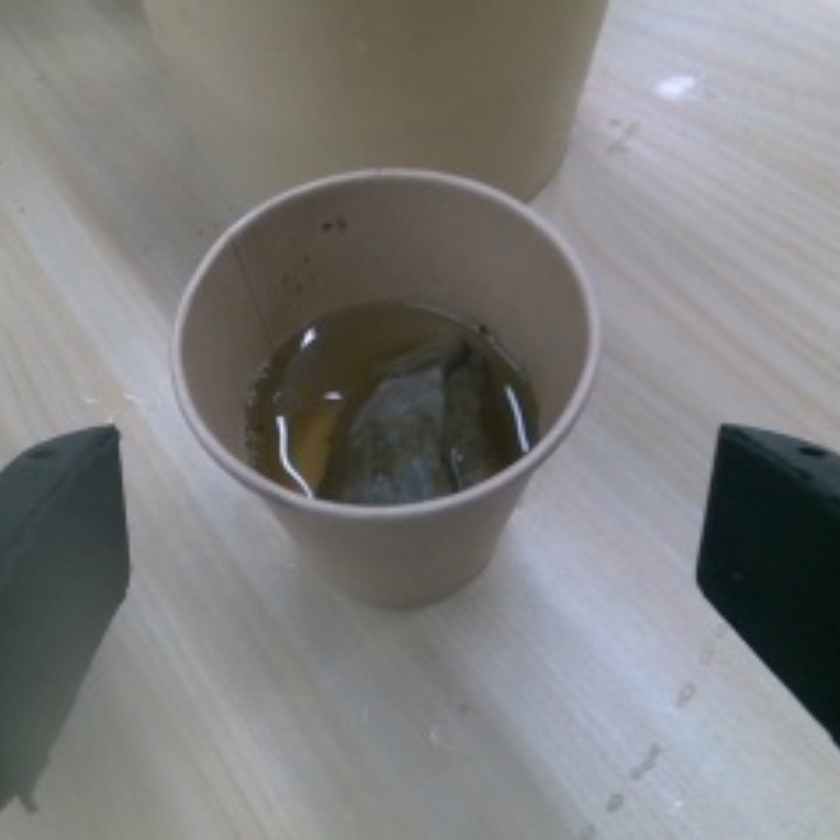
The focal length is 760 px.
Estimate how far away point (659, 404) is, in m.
0.209
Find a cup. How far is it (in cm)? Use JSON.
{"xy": [386, 236], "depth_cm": 15.8}
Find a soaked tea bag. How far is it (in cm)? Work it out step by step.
Pixel: (414, 446)
Edges: (342, 429), (482, 417)
Apparent size = sqrt((482 - 342)^2 + (429 - 417)^2) = 141 px
Physical size ≈ 2.9 cm
Depth = focal length * physical size / apparent size = 760 * 2.9 / 141 = 15.6 cm
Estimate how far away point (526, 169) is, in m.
0.237
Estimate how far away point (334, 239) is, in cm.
15.7
